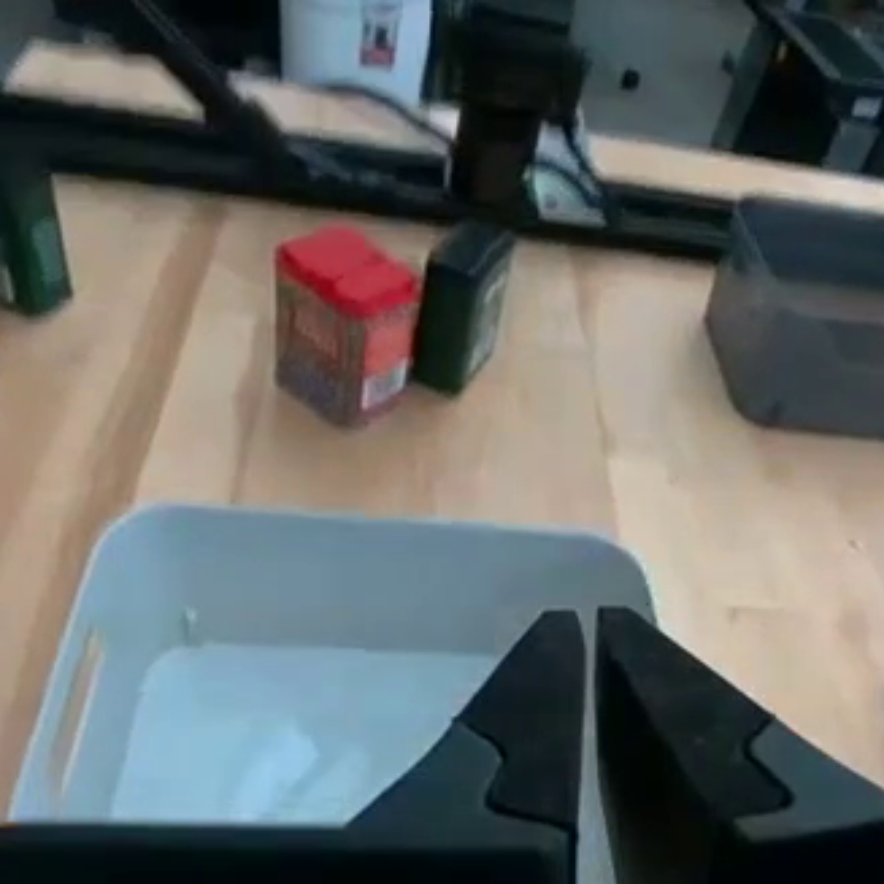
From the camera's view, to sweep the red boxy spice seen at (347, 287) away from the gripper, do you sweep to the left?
yes

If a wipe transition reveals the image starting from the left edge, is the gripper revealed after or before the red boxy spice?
after

